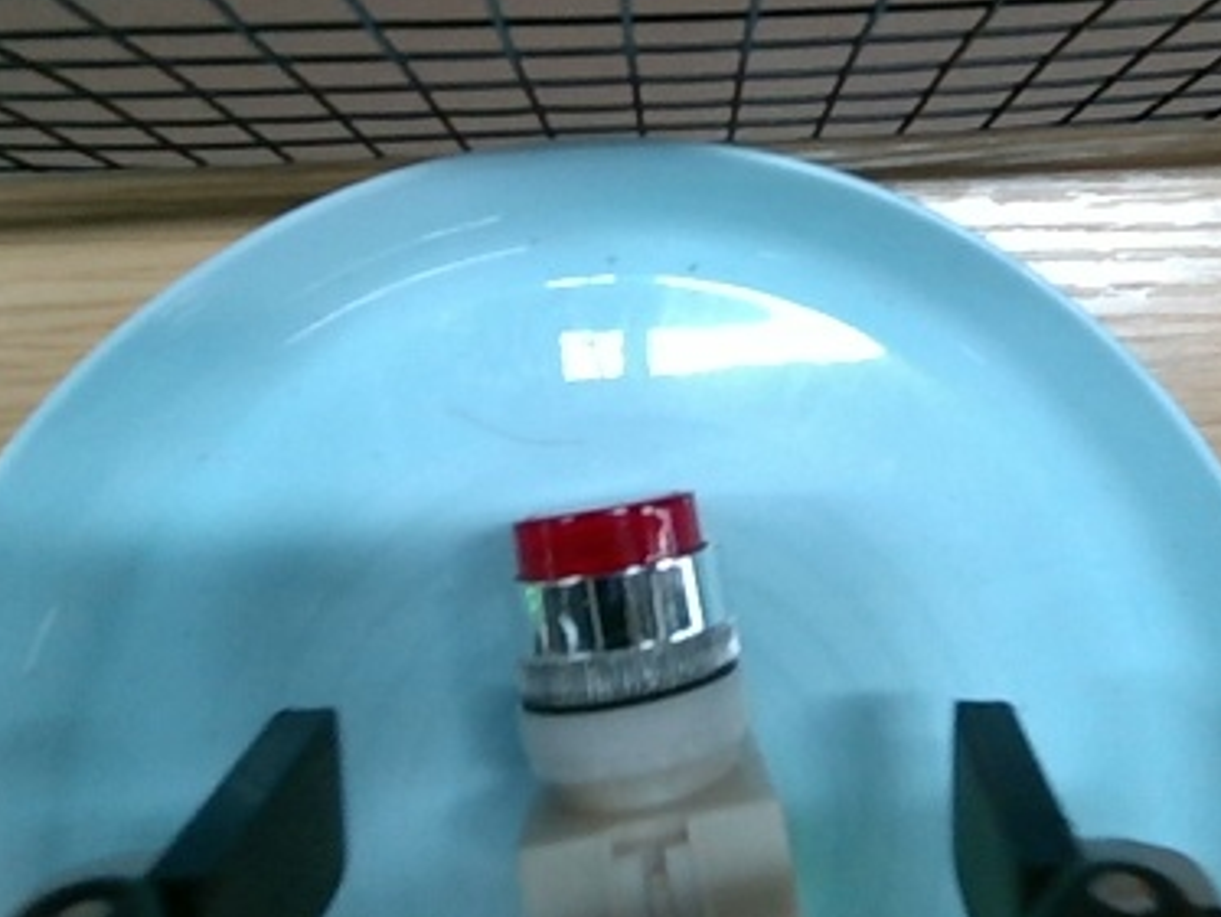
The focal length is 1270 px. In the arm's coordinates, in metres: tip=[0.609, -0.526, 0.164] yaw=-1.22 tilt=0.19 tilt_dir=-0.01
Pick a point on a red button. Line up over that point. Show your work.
Red button: at (618, 670)
Spot straight below the gripper: (649, 753)
Offset right in the picture ≈ -0.003 m
Offset up in the picture ≈ 0.014 m
Picture right, in the arm's axes = (cos(yaw), sin(yaw)) = (cos(-1.22), sin(-1.22)) = (0.344, -0.939)
Picture up, in the arm's axes = (-sin(yaw), cos(yaw)) = (0.939, 0.344)
Move = offset right × picture right + offset up × picture up = -0.003 × (0.344, -0.939) + 0.014 × (0.939, 0.344) = (0.012, 0.008) m
Target = tip + move = (0.609, -0.526) + (0.012, 0.008) = (0.621, -0.518) m
Distance to move = √(0.012² + 0.008²) = 0.014 m
Already lined up (within 0.02 m)? 0.014 < 0.02, so yes
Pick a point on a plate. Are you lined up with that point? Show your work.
Plate: at (161, 461)
Spot straight below the gripper: (649, 753)
Offset right in the picture ≈ -0.064 m
Offset up in the picture ≈ 0.040 m
Picture right, in the arm's axes = (cos(yaw), sin(yaw)) = (cos(-1.22), sin(-1.22)) = (0.344, -0.939)
Picture up, in the arm's axes = (-sin(yaw), cos(yaw)) = (0.939, 0.344)
Move = offset right × picture right + offset up × picture up = -0.064 × (0.344, -0.939) + 0.040 × (0.939, 0.344) = (0.016, 0.074) m
Target = tip + move = (0.609, -0.526) + (0.016, 0.074) = (0.625, -0.452) m
Distance to move = √(0.016² + 0.074²) = 0.076 m
Lined up (within 0.02 m)? 0.076 ≥ 0.02, so no
